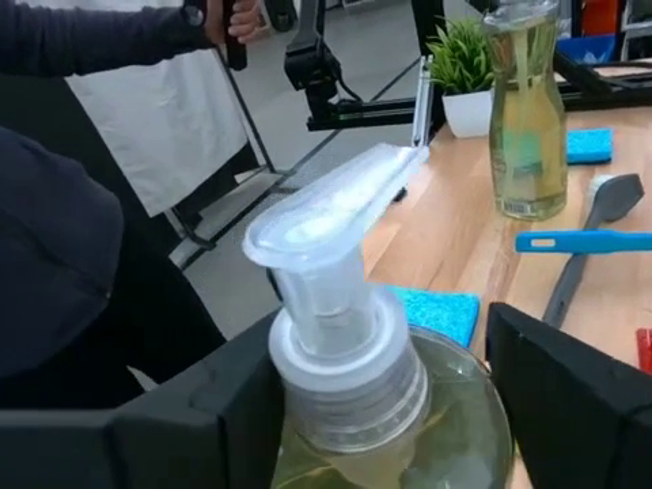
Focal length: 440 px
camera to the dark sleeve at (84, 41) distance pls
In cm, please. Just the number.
60.9
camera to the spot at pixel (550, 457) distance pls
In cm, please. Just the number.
7.5
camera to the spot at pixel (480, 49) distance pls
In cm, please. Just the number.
56.2
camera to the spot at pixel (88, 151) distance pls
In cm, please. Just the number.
198.0
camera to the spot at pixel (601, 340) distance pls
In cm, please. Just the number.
31.1
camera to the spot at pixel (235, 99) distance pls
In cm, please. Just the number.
273.1
